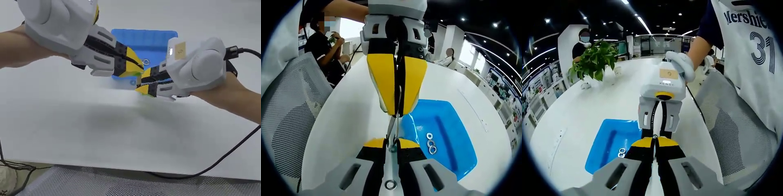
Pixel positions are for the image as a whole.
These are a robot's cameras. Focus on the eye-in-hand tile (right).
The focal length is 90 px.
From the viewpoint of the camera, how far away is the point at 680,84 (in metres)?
0.118

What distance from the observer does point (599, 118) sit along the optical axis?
0.295m

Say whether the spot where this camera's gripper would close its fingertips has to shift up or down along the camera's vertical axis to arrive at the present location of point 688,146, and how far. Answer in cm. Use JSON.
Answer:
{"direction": "down", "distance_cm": 7.6}

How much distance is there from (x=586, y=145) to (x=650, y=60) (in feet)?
4.548

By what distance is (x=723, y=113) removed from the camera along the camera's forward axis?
0.767ft

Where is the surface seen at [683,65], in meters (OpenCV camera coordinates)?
(0.048, -0.054, 0.126)

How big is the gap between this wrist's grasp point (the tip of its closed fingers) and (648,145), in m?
0.028

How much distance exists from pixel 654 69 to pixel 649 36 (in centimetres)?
656.0

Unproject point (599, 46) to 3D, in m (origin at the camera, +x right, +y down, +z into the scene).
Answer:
(-0.370, -0.356, 0.423)

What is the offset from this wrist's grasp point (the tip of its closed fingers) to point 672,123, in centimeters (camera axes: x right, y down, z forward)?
(3.3, -1.0, 4.6)

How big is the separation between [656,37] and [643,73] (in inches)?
235.58

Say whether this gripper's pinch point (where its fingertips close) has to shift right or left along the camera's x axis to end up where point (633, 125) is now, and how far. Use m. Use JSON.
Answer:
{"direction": "left", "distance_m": 0.057}

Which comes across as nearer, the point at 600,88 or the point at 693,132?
the point at 693,132

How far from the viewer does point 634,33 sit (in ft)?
15.764

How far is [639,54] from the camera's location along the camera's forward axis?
5681 millimetres

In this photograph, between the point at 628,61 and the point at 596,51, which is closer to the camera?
the point at 596,51

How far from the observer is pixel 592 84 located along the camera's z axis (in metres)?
0.588

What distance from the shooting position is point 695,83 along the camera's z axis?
2.361 m

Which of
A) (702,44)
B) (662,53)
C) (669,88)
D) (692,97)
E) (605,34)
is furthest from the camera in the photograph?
(662,53)

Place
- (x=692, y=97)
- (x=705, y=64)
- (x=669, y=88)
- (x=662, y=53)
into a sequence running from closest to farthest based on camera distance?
1. (x=669, y=88)
2. (x=692, y=97)
3. (x=705, y=64)
4. (x=662, y=53)

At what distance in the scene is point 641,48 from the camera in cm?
549.3

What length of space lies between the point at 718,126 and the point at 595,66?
0.693m

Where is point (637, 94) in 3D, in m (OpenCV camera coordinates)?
(-0.085, -0.020, 0.437)

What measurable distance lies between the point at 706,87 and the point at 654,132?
28.9 cm

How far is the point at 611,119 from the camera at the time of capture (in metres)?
0.224

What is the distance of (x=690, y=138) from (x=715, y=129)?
0.122m

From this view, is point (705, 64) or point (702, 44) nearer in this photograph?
point (702, 44)
